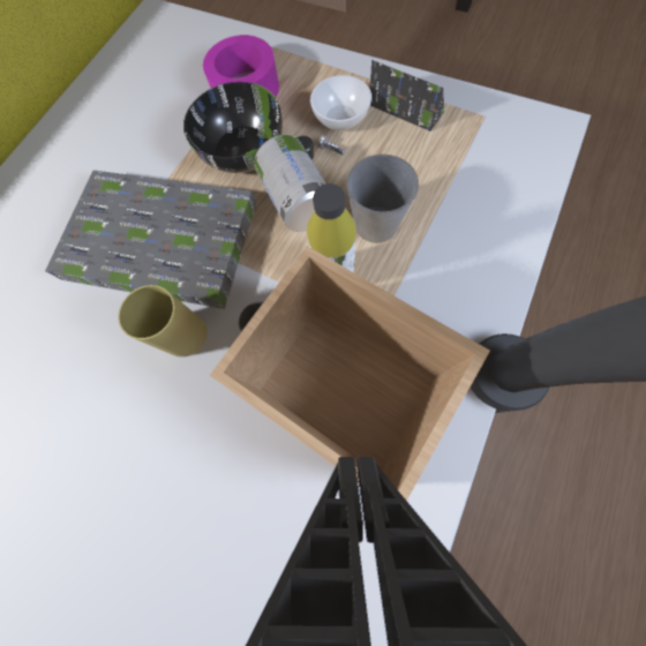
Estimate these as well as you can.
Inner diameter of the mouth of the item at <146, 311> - 59 millimetres
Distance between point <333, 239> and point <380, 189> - 170 millimetres
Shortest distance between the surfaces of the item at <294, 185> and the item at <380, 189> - 24 millimetres
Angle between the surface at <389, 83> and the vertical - 0 degrees
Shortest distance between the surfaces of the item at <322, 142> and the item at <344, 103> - 13 millimetres
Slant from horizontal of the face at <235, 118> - 48 degrees
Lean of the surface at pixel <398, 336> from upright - 0 degrees
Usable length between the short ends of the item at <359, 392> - 168 millimetres
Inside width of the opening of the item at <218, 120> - 133 millimetres
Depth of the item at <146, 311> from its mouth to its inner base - 89 millimetres
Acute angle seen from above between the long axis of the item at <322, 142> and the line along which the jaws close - 36 degrees
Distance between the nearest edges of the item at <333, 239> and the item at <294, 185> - 51 millimetres
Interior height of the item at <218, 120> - 53 millimetres
